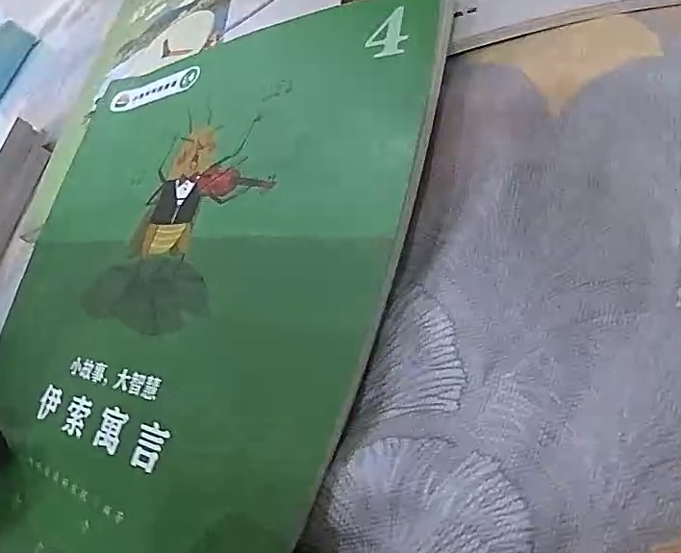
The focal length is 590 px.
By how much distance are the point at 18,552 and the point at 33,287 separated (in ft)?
0.363

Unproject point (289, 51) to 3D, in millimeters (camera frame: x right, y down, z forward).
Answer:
(-13, -77, 192)

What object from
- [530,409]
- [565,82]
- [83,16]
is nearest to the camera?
[530,409]

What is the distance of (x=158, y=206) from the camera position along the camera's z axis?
0.629ft

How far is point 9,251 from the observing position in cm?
29.2

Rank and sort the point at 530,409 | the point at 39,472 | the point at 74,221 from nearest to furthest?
the point at 530,409 → the point at 39,472 → the point at 74,221

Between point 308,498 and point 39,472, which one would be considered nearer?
point 308,498

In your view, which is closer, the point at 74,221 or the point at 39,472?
the point at 39,472

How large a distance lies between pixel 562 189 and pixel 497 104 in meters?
0.035

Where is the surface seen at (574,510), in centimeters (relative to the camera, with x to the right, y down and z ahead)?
(4.2, 3.6, 9.0)

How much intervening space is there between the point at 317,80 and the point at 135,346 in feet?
0.325

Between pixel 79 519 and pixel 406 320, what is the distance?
0.107 m

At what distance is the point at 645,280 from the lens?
105mm

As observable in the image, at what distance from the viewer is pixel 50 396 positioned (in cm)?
18.0

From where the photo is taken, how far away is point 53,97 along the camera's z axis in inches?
15.26

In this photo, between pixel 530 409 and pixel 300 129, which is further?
pixel 300 129

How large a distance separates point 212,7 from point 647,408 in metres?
0.269

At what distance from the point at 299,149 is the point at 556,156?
0.234 ft

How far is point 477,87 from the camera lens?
0.512 feet

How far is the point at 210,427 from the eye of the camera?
0.138 m

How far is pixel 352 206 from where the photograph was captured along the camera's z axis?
0.483ft

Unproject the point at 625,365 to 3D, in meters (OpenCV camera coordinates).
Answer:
(0.053, 0.013, 0.098)

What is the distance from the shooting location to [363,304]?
133 millimetres
